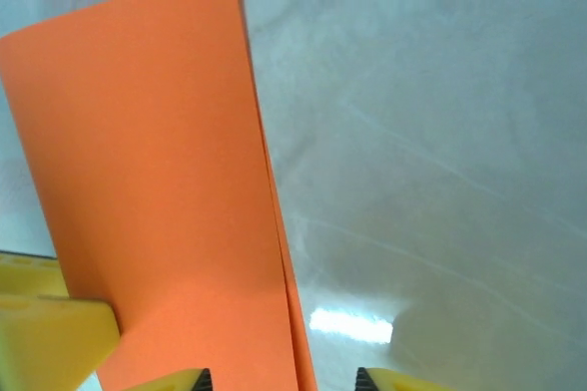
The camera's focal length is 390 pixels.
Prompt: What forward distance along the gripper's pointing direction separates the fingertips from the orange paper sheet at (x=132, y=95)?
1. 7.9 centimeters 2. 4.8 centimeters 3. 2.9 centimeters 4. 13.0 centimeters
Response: 2.

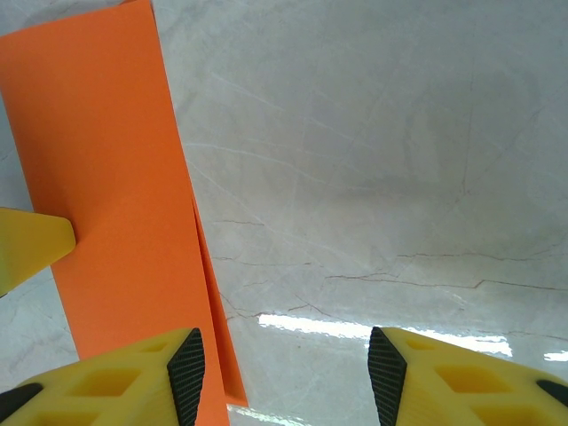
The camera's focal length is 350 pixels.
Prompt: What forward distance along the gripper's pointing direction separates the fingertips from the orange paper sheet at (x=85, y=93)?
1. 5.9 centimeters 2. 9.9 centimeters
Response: 2.

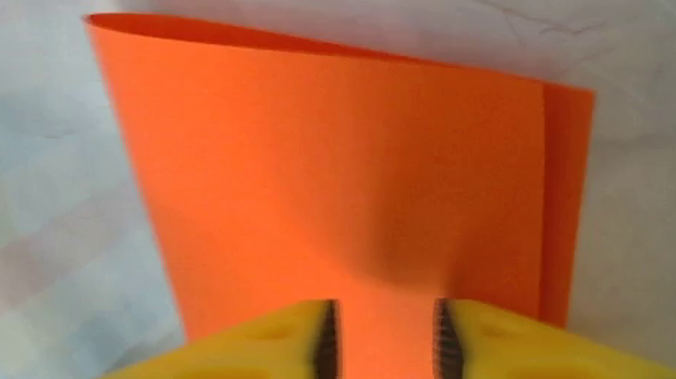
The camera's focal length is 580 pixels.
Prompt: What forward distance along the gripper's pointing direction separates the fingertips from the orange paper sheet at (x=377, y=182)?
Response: 1.1 centimeters

